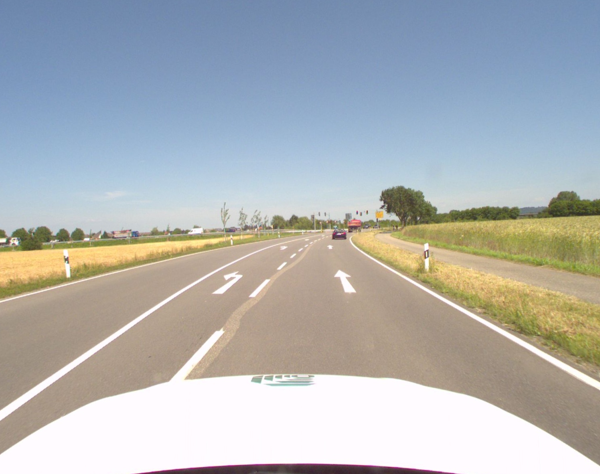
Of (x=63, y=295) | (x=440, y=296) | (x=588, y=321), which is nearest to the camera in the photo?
(x=588, y=321)

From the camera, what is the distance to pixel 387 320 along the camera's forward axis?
637cm

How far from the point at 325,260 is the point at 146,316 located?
1193 cm

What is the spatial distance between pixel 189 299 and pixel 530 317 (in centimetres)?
624

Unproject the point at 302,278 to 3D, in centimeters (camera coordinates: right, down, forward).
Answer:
(3, 120, 1136)

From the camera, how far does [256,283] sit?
35.0 ft

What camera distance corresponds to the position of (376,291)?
9109mm

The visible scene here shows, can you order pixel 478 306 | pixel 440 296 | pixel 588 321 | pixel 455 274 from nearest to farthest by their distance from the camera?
pixel 588 321 < pixel 478 306 < pixel 440 296 < pixel 455 274

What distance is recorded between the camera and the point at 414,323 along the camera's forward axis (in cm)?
612

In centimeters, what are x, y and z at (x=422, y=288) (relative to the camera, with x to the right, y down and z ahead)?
(287, 120, 944)

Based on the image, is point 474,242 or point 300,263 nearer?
point 300,263

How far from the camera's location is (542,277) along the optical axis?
1133cm

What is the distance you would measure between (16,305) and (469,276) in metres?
11.1

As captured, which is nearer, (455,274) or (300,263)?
(455,274)

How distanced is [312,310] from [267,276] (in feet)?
17.5

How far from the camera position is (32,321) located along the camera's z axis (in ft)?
21.2

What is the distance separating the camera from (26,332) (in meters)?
5.72

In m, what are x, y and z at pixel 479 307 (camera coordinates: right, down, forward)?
(3.23, 1.26, 7.31)

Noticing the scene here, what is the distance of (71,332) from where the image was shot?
5.79 m

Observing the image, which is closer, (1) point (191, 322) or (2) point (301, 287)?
(1) point (191, 322)

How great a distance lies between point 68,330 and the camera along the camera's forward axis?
5.86 meters

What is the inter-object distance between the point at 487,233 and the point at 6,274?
92.9 feet

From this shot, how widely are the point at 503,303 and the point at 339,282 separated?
4183 millimetres
